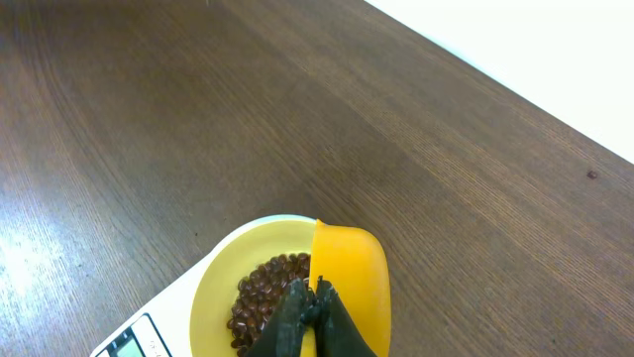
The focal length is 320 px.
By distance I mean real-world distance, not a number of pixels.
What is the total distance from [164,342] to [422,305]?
0.678ft

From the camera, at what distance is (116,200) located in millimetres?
338

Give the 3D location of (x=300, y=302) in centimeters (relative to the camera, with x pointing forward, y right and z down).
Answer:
(7.6, -0.3, 3.0)

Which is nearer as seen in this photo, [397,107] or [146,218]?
[146,218]

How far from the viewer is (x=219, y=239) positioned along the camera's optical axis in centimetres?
30.7

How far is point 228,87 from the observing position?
0.40 meters

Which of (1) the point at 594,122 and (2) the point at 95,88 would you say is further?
(2) the point at 95,88

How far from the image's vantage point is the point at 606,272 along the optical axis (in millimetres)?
263

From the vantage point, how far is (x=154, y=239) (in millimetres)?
313

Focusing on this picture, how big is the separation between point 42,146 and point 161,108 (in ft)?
0.49

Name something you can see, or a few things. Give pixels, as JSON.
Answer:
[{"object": "yellow scoop", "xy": [353, 278]}]

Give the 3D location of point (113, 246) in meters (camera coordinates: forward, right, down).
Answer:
(0.313, -0.197, 0.067)

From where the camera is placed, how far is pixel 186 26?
0.46 metres

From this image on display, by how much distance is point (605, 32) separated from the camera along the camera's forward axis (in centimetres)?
26.0

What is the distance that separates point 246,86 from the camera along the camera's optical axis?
39.7 centimetres

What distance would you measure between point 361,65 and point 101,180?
32.7 centimetres

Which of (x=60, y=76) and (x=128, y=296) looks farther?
(x=60, y=76)

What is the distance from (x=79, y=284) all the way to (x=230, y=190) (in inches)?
6.38
